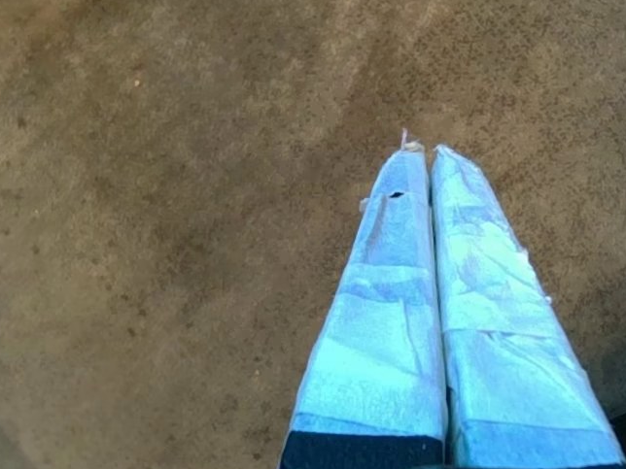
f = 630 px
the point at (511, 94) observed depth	52.6 cm
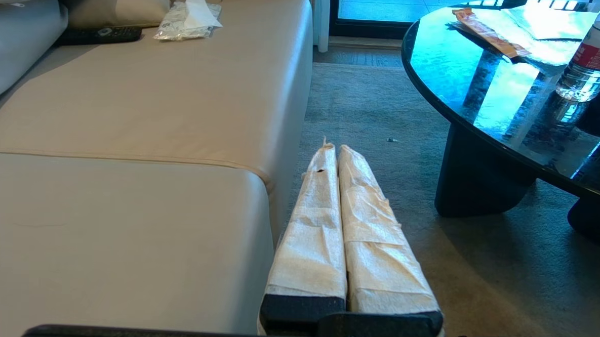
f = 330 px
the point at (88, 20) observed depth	79.9 cm
